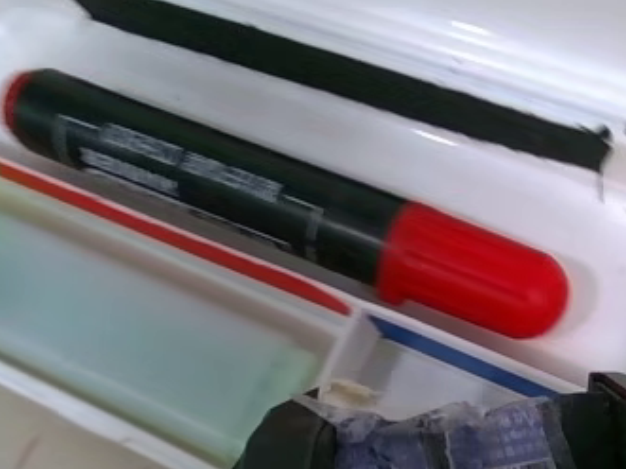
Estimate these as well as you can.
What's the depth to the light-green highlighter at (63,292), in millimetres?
151 mm

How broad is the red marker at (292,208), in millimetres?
17 mm

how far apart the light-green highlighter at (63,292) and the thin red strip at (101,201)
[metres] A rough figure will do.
0.02 m

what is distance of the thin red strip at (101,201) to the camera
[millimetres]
151 mm

